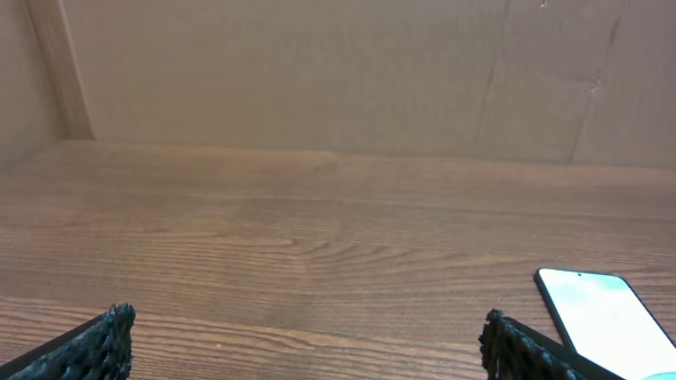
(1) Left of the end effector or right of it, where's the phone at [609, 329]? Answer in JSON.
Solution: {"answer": "right"}
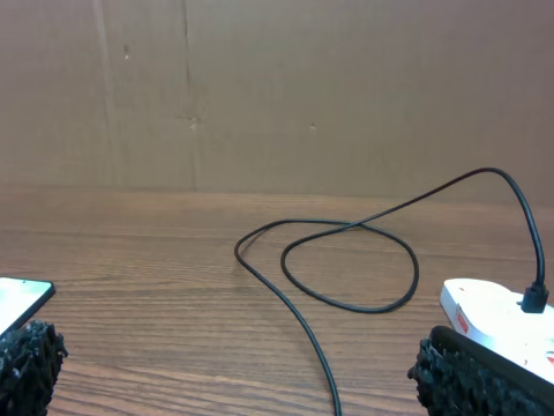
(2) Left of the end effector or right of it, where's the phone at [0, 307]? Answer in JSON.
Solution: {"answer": "left"}
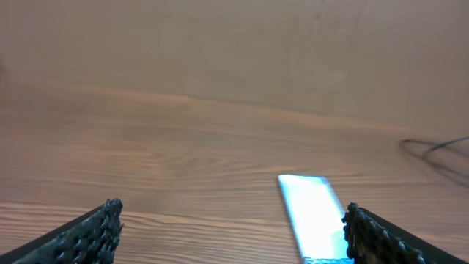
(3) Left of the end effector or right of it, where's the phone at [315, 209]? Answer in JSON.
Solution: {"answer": "right"}
